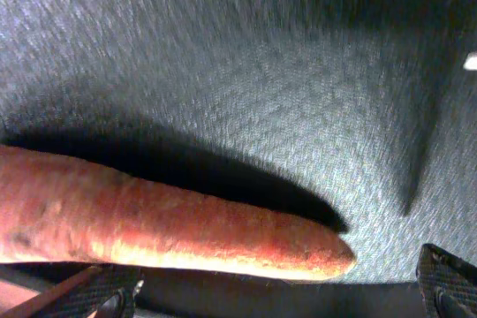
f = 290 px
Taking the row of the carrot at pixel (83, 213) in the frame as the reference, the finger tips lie below it.
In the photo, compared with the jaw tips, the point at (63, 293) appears lower.
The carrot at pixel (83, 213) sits 60 millimetres from the gripper's fingertips.
